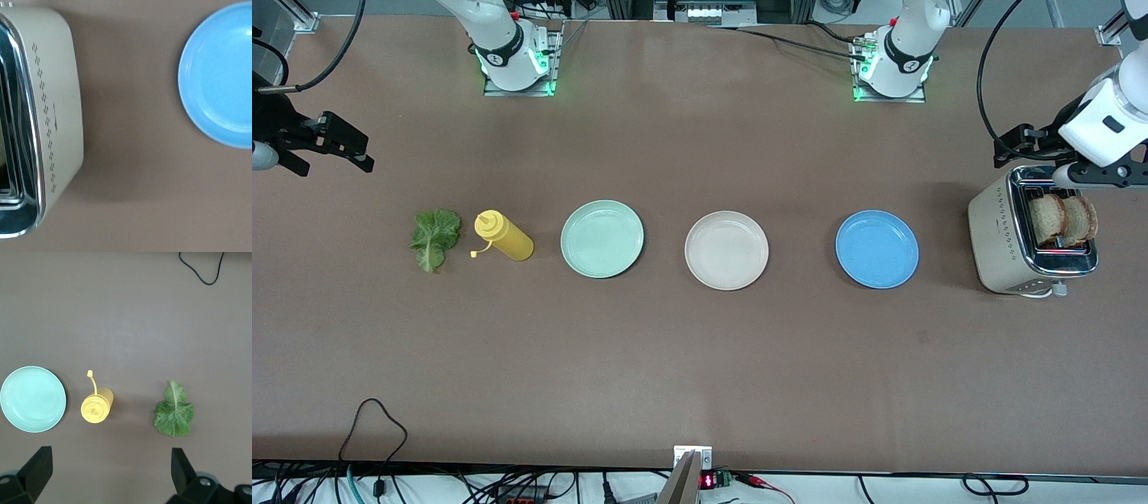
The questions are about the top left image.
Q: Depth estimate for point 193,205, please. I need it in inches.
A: 23.4
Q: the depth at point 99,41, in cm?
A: 54.7
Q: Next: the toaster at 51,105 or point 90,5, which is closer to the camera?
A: toaster at 51,105
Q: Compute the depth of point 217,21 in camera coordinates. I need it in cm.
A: 50.0
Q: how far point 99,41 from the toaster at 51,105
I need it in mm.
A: 144
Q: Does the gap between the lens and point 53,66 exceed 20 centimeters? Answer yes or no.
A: yes
